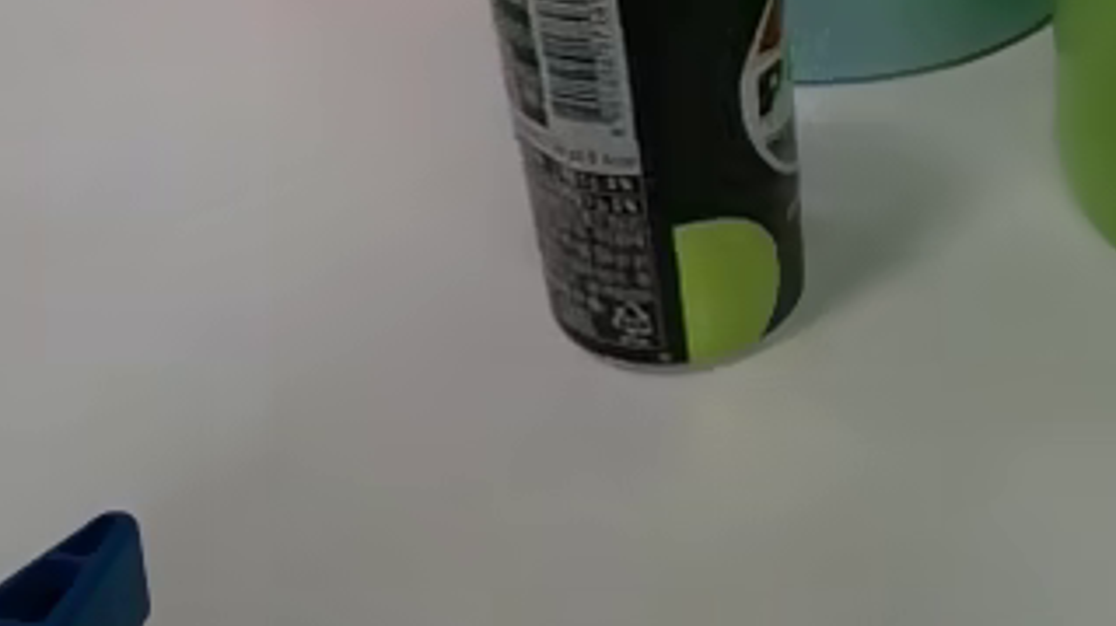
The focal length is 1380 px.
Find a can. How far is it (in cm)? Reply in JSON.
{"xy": [638, 57], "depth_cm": 21.9}
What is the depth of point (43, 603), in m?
0.130
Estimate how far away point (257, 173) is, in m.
0.335
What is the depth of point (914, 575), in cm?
21.4
